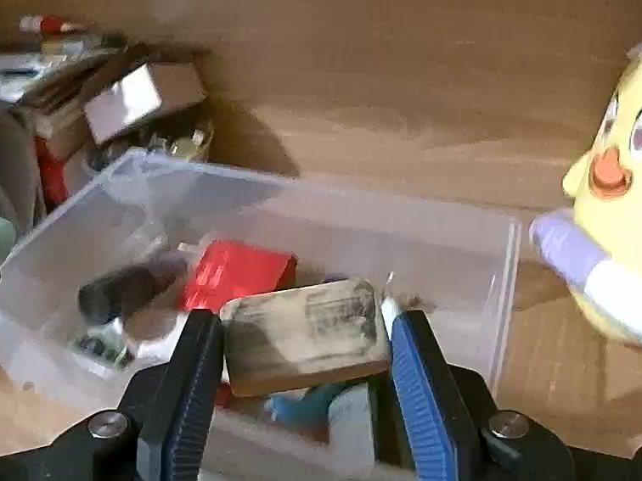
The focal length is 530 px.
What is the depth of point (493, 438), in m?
0.07
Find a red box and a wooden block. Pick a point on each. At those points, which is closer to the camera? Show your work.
Red box: pixel (233, 271), depth ≈ 31.4 cm
Wooden block: pixel (290, 339), depth ≈ 12.7 cm
Compare the depths: 12.7 < 31.4
Closer: wooden block
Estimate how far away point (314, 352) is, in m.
0.12
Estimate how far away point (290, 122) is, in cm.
42.4
